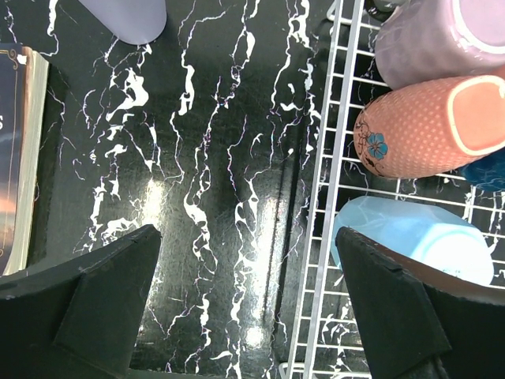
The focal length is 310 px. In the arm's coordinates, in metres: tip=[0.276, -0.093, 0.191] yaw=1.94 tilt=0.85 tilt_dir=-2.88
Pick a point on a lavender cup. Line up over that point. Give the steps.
Lavender cup: pixel (126, 16)
Where the gripper would land: (231, 207)
Offset right in the image ≈ -0.090 m
Offset up in the image ≈ 0.160 m
Image right, in the arm's axes = (cos(yaw), sin(yaw)) = (cos(1.94), sin(1.94)) = (-0.361, 0.933)
Image up, in the arm's axes = (-sin(yaw), cos(yaw)) = (-0.933, -0.361)
Move = offset right · image right + offset up · image up = -0.090 · (-0.361, 0.933) + 0.160 · (-0.933, -0.361) = (-0.117, -0.142) m
New position = tip + move = (0.276, -0.093) + (-0.117, -0.142) = (0.159, -0.235) m
Distance to move = √((-0.117)² + (-0.142)²) = 0.184 m
Lined up before moving (within 0.02 m)? 0.184 ≥ 0.02, so no
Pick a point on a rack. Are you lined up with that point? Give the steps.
Rack: pixel (331, 197)
Where the gripper would land: (231, 207)
Offset right in the image ≈ 0.071 m
Offset up in the image ≈ 0.014 m
Image right, in the arm's axes = (cos(yaw), sin(yaw)) = (cos(1.94), sin(1.94)) = (-0.361, 0.933)
Image up, in the arm's axes = (-sin(yaw), cos(yaw)) = (-0.933, -0.361)
Move = offset right · image right + offset up · image up = 0.071 · (-0.361, 0.933) + 0.014 · (-0.933, -0.361) = (-0.039, 0.061) m
New position = tip + move = (0.276, -0.093) + (-0.039, 0.061) = (0.237, -0.032) m
Distance to move = √((-0.039)² + 0.061²) = 0.072 m
Lined up (within 0.02 m)? 0.072 ≥ 0.02, so no
